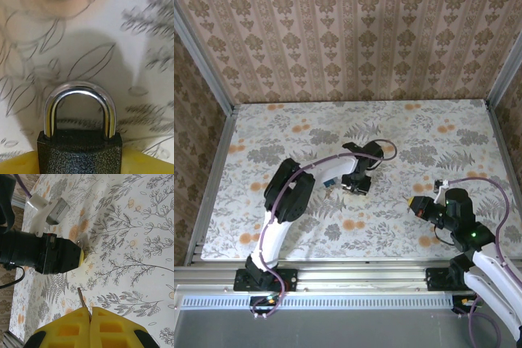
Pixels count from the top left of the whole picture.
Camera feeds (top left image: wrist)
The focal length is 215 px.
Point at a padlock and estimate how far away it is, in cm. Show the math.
Location: (80, 156)
Endpoints: (37, 143), (122, 143)
Span in the image = 122 - 37 = 85 px
Physical span ≈ 3.2 cm
Depth = focal length * physical span / span in the image = 215 * 3.2 / 85 = 8.1 cm
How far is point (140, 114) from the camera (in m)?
0.084
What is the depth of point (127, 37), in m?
0.073
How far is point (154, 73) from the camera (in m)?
0.077
